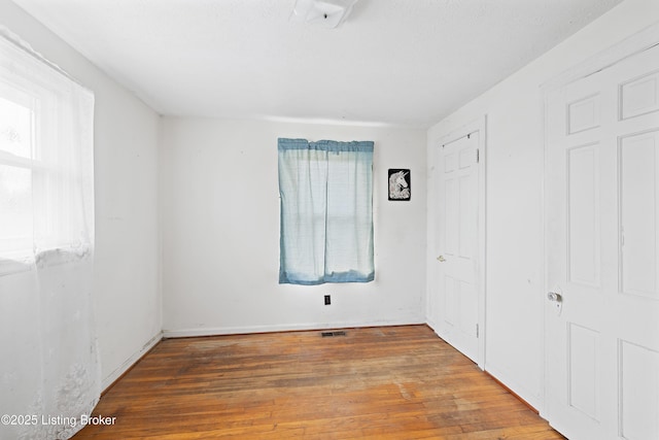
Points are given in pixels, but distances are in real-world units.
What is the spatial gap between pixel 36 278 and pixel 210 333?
202 centimetres

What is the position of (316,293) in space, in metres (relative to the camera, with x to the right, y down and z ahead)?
(-0.15, 0.87, 3.43)

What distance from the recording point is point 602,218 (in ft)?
5.07

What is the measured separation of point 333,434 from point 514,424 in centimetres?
119

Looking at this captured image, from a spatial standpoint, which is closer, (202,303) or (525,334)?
(525,334)

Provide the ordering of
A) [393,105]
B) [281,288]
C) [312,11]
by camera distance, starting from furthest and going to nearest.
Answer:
[281,288]
[393,105]
[312,11]

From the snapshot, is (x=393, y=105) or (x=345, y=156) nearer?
(x=393, y=105)

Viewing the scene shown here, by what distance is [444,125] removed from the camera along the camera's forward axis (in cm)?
322

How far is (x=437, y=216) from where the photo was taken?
3.36m

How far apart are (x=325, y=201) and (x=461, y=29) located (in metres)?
2.07

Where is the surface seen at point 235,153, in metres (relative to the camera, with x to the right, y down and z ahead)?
(-1.08, -0.77, 3.29)

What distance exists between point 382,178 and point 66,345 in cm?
313

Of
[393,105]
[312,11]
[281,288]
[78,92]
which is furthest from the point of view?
[281,288]

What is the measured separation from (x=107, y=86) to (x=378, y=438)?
10.4 ft

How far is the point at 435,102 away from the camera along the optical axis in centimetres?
278

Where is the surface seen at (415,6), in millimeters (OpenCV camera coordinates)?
(444, -1102, 1485)

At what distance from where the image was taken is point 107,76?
7.38ft

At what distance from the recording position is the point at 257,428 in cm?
183

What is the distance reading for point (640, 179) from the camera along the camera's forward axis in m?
1.38

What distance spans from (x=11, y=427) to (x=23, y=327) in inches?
18.0

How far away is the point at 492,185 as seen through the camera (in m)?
2.45

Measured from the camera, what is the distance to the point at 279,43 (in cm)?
181

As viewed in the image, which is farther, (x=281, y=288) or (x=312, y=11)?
(x=281, y=288)
